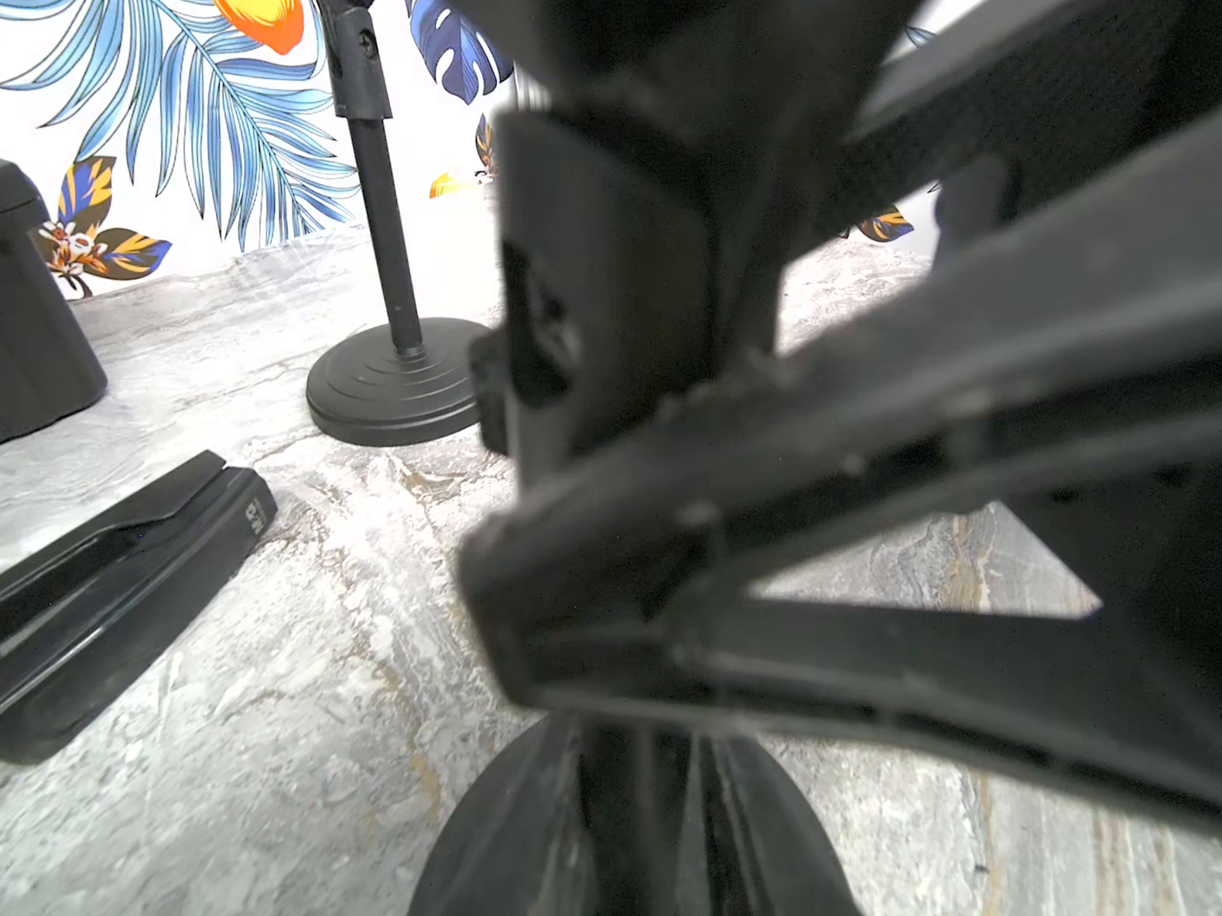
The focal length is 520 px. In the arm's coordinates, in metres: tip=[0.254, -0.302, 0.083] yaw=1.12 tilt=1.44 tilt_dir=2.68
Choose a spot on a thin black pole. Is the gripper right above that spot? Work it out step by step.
Thin black pole: pixel (368, 134)
Going straight down, the gripper lands at: (641, 877)
Offset right in the image: about -0.133 m
Offset up in the image: about 0.226 m
Image right, in the arm's axes = (cos(yaw), sin(yaw)) = (cos(1.12), sin(1.12)) = (0.436, 0.900)
Image up, in the arm's axes = (-sin(yaw), cos(yaw)) = (-0.900, 0.436)
Move = offset right * image right + offset up * image up = -0.133 * (0.436, 0.900) + 0.226 * (-0.900, 0.436) = (-0.261, -0.021) m
Goal = tip + move = (0.254, -0.302) + (-0.261, -0.021) = (-0.007, -0.323) m
Length of the move = sqrt((-0.261)^2 + (-0.021)^2) = 0.262 m
Lined up (within 0.02 m)? 0.262 >= 0.02, so no
